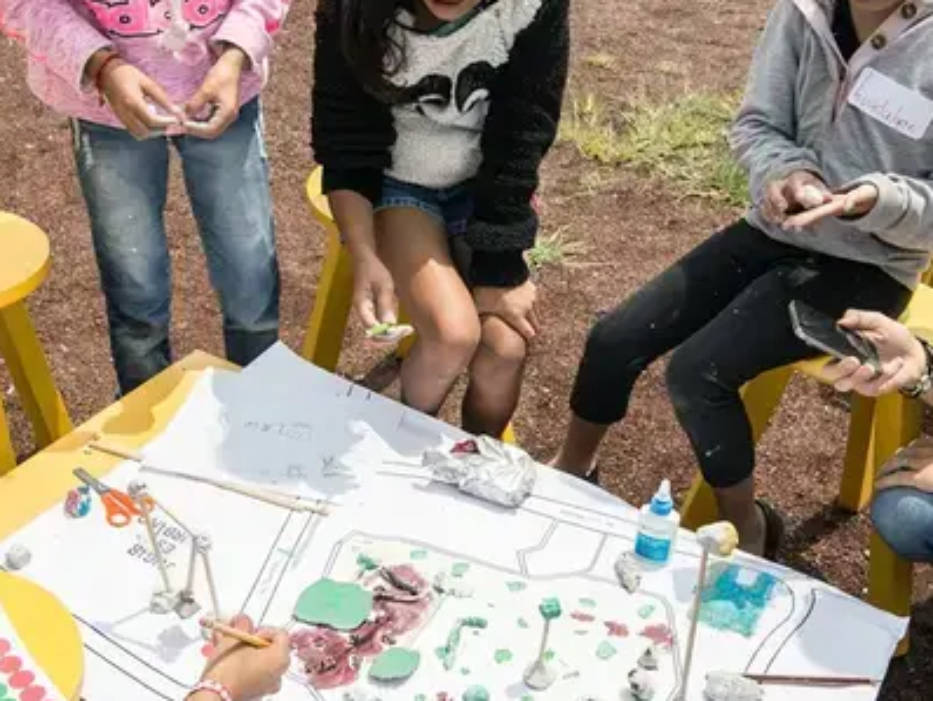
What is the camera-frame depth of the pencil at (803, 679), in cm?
160.5
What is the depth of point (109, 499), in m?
1.819
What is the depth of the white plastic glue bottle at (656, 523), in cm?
180.7
